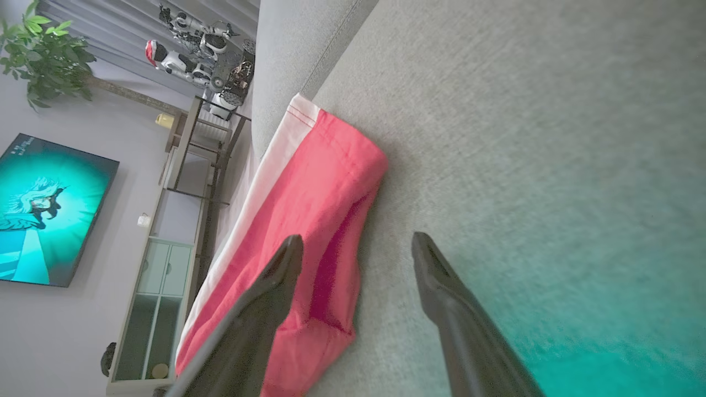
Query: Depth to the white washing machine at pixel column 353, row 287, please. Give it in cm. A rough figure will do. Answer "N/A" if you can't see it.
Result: N/A
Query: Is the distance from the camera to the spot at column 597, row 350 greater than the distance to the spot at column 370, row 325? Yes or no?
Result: no
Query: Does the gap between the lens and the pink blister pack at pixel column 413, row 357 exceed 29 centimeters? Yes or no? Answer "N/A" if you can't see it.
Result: N/A
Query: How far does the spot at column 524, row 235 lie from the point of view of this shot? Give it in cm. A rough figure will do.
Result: About 9 centimeters from the camera.
